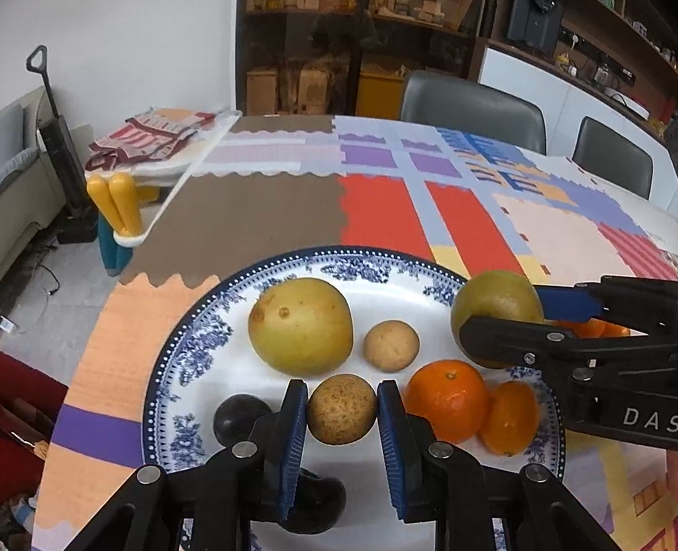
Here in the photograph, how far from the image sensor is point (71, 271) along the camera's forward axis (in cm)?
118.9

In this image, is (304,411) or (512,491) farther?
(304,411)

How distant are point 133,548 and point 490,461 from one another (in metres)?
0.150

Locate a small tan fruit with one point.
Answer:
(392, 346)

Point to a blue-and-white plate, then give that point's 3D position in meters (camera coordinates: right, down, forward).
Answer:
[199, 340], at (-0.074, 0.033, 0.157)

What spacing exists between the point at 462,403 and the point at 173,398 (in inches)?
5.17

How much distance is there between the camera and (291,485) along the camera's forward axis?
7.1 centimetres

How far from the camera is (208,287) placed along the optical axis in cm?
20.0

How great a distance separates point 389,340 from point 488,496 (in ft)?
0.339

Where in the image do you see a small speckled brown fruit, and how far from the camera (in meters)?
(342, 409), 0.104 meters

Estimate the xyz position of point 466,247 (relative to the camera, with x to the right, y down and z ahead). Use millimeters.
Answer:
(109, -25, 262)

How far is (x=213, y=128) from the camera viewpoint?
1.067 meters

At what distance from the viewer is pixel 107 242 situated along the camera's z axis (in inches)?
42.04

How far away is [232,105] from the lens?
1.028 meters

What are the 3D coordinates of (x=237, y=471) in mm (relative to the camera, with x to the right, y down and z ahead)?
(-25, 46, 64)

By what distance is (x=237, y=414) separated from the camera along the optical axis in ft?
0.383

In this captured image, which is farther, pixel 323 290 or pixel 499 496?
pixel 323 290

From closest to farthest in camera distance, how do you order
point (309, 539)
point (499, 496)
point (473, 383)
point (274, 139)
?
point (499, 496)
point (309, 539)
point (473, 383)
point (274, 139)

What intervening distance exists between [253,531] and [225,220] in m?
0.230

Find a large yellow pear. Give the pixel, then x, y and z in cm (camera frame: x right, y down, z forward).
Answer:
[300, 325], at (-1.6, 2.1, 13.2)

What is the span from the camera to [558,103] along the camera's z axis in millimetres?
901
